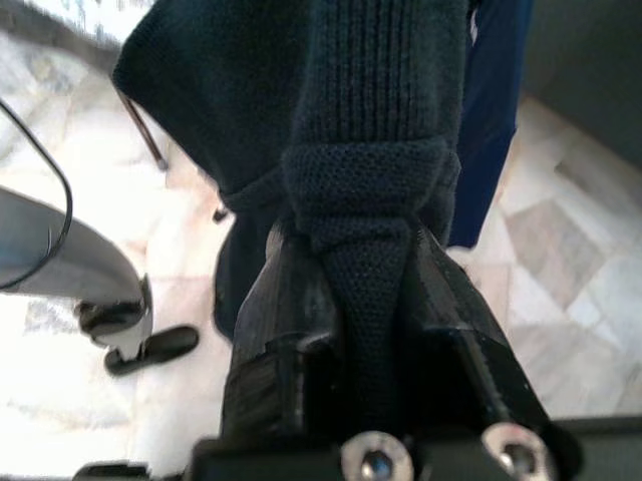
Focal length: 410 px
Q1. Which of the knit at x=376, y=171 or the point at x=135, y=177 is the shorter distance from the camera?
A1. knit at x=376, y=171

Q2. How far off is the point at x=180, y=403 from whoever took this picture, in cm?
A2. 80.5

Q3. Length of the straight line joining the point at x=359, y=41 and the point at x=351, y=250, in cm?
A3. 3.2

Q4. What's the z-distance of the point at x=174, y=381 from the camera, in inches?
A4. 32.4

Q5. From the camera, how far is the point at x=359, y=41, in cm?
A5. 6.2

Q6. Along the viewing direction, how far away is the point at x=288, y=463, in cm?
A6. 5.6

